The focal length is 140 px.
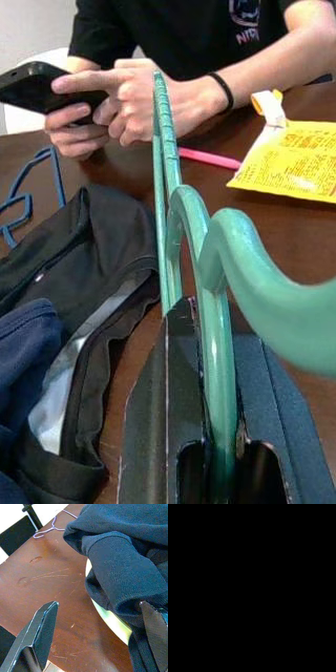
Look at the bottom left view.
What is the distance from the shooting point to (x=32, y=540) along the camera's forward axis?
2.056 feet

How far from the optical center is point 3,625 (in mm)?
345

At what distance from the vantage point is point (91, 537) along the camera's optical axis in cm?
15.2

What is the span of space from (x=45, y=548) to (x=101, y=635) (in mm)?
415

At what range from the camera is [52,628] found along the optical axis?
9.5 centimetres

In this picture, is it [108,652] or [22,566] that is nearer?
[108,652]

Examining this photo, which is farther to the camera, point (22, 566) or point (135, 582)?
point (22, 566)

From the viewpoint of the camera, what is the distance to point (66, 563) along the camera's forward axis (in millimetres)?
424

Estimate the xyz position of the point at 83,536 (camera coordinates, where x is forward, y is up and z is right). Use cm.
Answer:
(17.4, 6.2, -0.1)

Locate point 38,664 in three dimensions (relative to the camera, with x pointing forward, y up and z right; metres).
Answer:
(0.073, -0.039, -0.023)

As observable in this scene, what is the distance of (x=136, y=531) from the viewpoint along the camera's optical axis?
0.428 ft

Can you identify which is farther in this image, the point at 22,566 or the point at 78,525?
the point at 22,566

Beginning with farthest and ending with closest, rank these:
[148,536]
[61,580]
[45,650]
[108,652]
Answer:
[61,580]
[108,652]
[148,536]
[45,650]

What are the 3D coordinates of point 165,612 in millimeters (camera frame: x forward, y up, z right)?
(82, -14, 48)

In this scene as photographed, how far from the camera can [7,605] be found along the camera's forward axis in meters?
0.394

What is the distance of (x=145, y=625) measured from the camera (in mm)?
94

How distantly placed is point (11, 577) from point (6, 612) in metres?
0.150

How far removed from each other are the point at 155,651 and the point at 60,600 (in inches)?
10.45

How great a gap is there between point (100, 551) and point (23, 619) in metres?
0.281

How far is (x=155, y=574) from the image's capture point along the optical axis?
0.099m

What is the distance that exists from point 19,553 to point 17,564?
0.074 m

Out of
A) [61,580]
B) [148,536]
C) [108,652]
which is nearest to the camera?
[148,536]

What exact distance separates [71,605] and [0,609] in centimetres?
21.6
